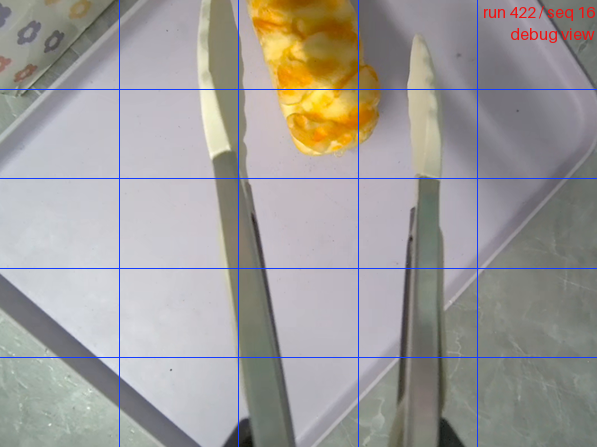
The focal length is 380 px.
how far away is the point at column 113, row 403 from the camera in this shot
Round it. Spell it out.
Twenty-six centimetres
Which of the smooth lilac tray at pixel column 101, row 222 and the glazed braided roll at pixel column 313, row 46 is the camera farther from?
The smooth lilac tray
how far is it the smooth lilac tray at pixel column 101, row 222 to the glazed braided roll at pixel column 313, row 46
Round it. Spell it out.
Seventeen centimetres
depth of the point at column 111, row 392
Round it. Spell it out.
Twenty-six centimetres
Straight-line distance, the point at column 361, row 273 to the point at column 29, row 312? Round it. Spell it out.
Twenty-one centimetres
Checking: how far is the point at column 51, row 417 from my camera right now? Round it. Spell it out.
Twenty-seven centimetres
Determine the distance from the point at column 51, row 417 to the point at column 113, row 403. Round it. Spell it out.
Four centimetres
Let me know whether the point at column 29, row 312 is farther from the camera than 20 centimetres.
Yes
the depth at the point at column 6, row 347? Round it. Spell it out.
Twenty-six centimetres
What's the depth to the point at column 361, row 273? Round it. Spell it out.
Twenty-seven centimetres
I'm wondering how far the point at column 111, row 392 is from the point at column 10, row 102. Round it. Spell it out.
Eighteen centimetres
